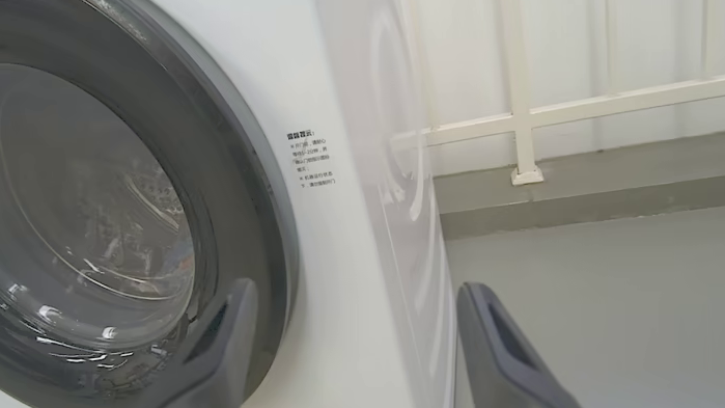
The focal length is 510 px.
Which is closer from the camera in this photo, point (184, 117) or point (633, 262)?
point (184, 117)

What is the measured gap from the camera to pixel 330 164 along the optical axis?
1.267ft

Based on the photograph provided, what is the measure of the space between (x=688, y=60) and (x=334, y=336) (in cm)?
102.9

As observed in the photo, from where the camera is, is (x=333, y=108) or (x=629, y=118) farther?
(x=629, y=118)

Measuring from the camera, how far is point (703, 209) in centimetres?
107.5

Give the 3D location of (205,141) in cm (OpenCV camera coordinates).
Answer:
(-10.9, -4.4, 35.2)

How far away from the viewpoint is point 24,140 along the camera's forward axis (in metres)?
0.470

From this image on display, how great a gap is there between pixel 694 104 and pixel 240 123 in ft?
3.832

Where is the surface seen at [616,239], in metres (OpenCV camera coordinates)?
(0.517, 0.072, 1.050)

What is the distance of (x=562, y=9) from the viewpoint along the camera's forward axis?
1071 millimetres

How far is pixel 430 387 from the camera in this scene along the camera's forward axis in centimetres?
52.7

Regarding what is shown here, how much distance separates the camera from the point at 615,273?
94.3cm

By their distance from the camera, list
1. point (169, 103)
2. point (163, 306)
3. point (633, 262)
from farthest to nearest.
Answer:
point (633, 262) → point (163, 306) → point (169, 103)

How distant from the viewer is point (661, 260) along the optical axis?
0.948m

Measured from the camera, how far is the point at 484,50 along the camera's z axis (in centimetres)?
111.1

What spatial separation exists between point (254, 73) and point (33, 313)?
15.02 inches

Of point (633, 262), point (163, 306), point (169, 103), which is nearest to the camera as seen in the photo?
point (169, 103)

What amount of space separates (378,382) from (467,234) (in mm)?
769

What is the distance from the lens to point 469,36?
1102mm

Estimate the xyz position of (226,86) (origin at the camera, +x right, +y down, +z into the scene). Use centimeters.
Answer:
(-9.7, -8.4, 36.0)

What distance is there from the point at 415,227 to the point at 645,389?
0.410m

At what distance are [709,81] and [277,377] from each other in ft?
3.546

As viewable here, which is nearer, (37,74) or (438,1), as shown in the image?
(37,74)
